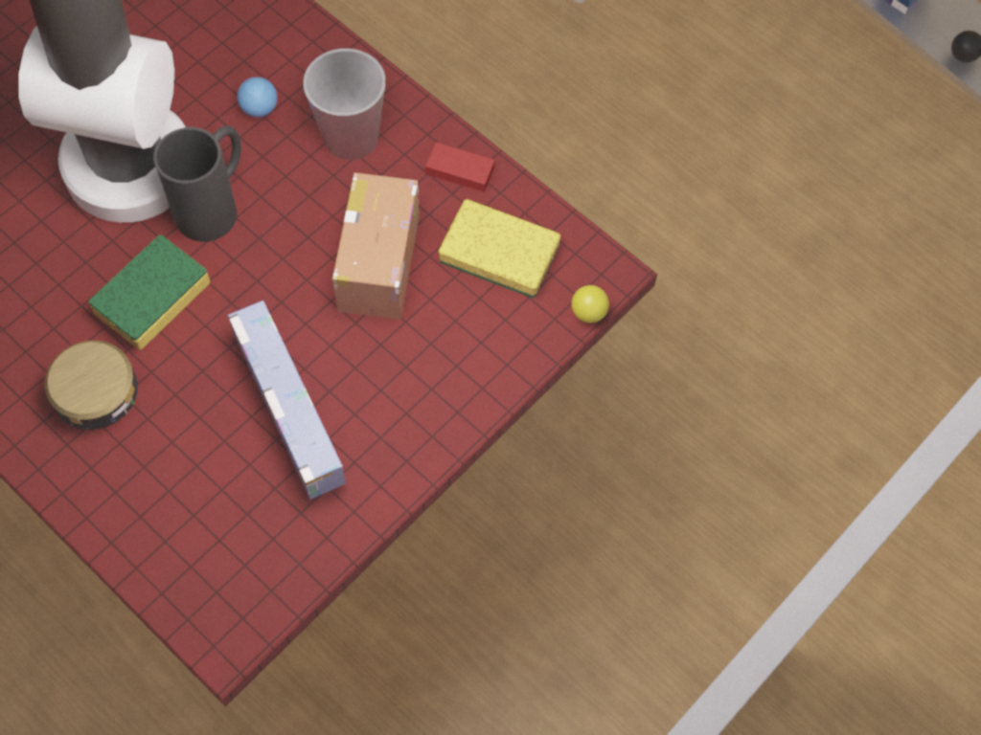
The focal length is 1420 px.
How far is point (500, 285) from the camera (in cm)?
147.8
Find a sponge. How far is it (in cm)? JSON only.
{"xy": [499, 248], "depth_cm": 147.1}
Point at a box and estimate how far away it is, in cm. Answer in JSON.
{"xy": [376, 246], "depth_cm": 141.6}
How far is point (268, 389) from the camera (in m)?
1.373
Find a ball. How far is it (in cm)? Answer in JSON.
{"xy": [590, 303], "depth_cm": 143.4}
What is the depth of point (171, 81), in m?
1.433
